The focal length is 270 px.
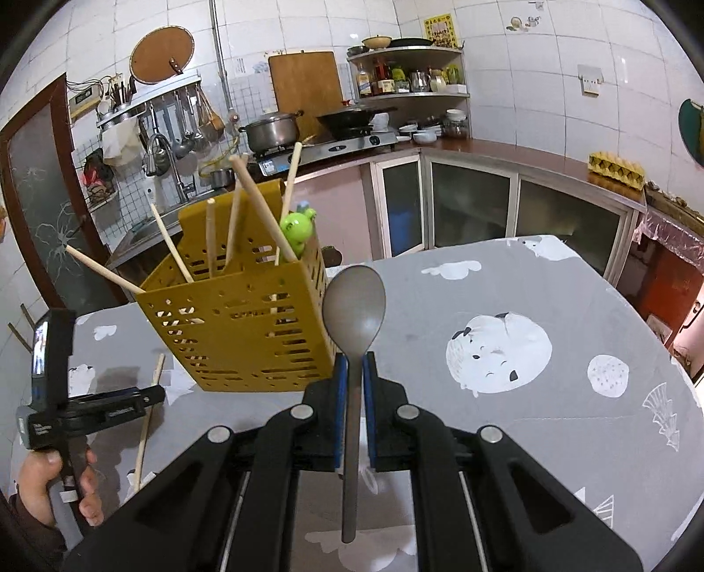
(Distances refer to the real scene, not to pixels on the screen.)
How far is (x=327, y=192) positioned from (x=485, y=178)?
70.7 cm

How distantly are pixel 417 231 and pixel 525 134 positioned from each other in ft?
3.028

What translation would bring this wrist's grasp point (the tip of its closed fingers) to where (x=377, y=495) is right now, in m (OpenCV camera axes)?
(0.016, 0.106, 0.017)

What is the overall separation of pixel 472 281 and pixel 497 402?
6.36 inches

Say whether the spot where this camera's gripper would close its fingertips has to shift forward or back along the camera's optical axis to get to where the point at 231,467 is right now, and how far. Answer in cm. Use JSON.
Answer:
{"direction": "back", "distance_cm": 7.6}

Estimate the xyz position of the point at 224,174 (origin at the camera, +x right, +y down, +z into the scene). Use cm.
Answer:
(-65.2, -58.3, 117.9)

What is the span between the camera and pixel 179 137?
101.5cm

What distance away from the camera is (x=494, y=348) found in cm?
22.9

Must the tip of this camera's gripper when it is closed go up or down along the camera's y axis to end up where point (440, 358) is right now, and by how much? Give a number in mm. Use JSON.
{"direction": "down", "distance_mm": 27}

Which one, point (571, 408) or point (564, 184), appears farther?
point (564, 184)

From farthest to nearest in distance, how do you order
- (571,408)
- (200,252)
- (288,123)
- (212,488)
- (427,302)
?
1. (288,123)
2. (427,302)
3. (200,252)
4. (571,408)
5. (212,488)

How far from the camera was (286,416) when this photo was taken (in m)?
0.070

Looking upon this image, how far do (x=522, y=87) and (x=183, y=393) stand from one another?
72.94 inches

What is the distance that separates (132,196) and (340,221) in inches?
45.48

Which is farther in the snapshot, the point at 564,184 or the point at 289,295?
the point at 564,184

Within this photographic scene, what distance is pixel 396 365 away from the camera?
23.7 centimetres

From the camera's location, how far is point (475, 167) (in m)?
1.022

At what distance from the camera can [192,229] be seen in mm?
215

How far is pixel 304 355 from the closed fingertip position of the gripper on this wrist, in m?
0.086

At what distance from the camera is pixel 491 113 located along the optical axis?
4.134 feet

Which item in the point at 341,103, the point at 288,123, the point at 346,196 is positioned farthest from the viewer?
the point at 341,103

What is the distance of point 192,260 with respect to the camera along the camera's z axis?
23.3 centimetres

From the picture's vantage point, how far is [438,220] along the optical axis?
1426 mm

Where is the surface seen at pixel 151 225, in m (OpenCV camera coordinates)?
(-0.913, -0.287, 0.953)

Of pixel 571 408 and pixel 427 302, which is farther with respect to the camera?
pixel 427 302

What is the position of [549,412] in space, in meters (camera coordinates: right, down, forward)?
(0.162, 0.102, 0.163)

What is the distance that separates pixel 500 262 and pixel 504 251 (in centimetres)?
3.2
